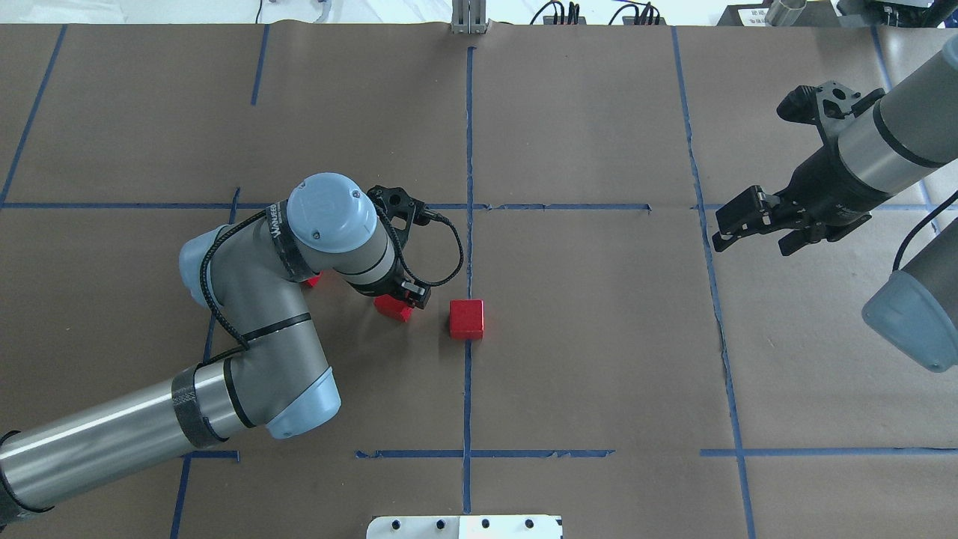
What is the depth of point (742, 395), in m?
0.788
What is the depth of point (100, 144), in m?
0.933
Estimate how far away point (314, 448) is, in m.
0.759
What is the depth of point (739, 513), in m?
0.732
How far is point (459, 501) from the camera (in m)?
0.732
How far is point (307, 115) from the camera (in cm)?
96.5
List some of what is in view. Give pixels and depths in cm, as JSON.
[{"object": "metal cup", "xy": [782, 13], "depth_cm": 107.6}, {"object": "aluminium frame post", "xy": [468, 16], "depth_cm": 99.0}]
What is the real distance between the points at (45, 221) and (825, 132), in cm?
112.4
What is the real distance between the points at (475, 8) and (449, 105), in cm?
18.4
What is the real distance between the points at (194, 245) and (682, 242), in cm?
71.9
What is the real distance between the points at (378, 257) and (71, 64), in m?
0.871
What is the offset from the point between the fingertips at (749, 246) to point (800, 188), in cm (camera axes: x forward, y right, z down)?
-11.6, -1.0, -5.2
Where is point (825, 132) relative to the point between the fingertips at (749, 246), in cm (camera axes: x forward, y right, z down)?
-14.5, -0.4, -10.0
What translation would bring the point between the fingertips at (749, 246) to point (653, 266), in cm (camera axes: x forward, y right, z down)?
23.1, -3.9, 2.2
